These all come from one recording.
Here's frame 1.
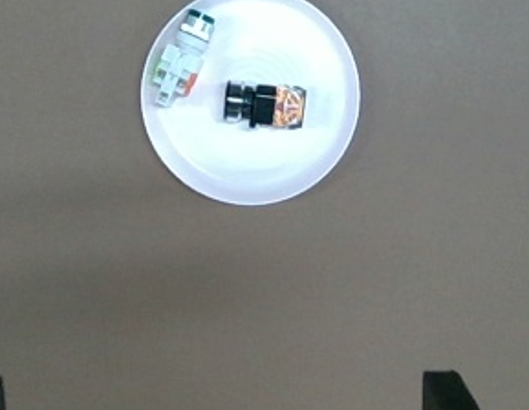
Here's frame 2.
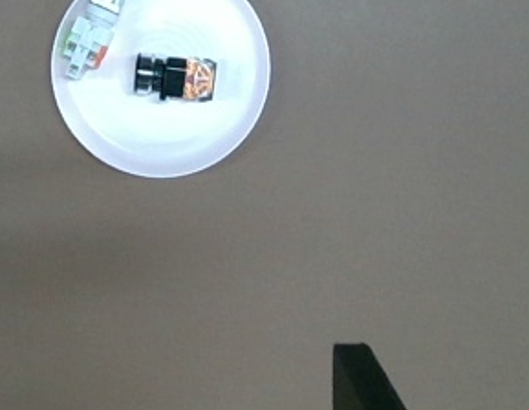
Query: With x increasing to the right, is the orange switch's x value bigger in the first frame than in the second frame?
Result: Yes.
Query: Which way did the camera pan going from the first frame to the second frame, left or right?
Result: Right.
